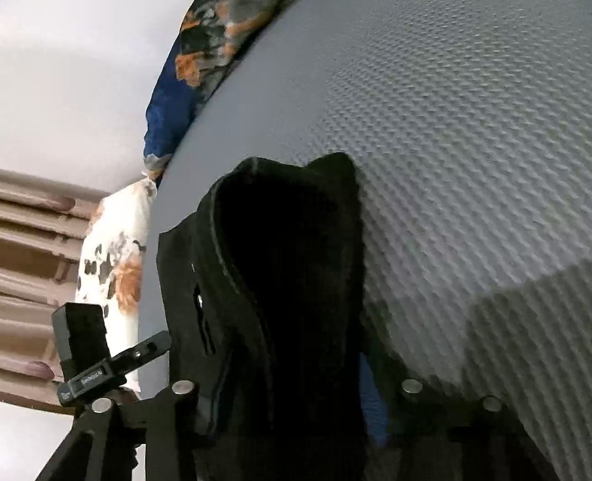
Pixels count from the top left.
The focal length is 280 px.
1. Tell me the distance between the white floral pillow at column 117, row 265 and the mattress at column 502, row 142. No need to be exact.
33 in.
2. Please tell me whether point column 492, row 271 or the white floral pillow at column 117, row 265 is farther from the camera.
The white floral pillow at column 117, row 265.
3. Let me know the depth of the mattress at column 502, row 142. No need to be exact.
3 in.
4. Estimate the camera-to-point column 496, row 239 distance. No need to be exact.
3 in.
